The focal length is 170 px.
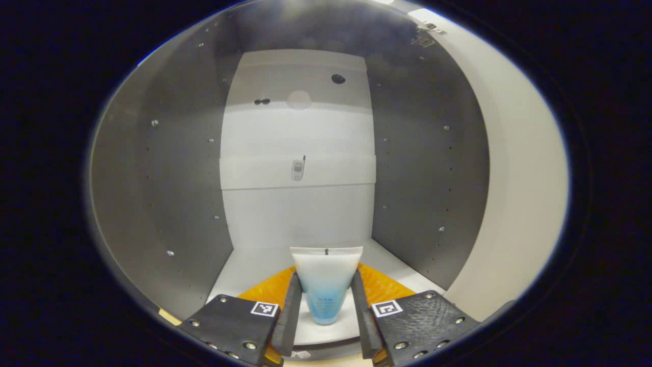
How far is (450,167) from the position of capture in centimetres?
17.8

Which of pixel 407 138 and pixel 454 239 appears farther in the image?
pixel 407 138

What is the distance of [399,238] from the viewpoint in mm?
301

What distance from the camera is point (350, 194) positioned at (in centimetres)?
38.1

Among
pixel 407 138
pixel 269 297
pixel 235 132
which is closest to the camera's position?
pixel 269 297

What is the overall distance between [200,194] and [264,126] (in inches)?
8.42

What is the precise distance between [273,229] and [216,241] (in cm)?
13.9

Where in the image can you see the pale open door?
[519,204]

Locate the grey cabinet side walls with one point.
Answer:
[173, 193]

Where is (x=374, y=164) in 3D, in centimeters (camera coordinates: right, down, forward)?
(12.1, -6.0, 38.6)

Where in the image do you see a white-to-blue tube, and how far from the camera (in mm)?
(324, 285), 106 mm

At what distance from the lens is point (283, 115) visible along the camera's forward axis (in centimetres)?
33.4

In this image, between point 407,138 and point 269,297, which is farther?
point 407,138

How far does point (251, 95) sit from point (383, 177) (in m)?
0.39

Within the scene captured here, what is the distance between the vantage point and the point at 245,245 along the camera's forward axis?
34.5cm

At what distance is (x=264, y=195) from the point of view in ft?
1.11

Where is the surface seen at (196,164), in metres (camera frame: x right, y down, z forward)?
(-0.212, -0.040, 0.204)

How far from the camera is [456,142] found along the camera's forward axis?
0.526 feet

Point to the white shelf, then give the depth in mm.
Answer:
(244, 270), 256 mm

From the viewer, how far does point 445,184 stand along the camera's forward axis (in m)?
0.19

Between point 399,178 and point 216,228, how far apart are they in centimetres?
38.7
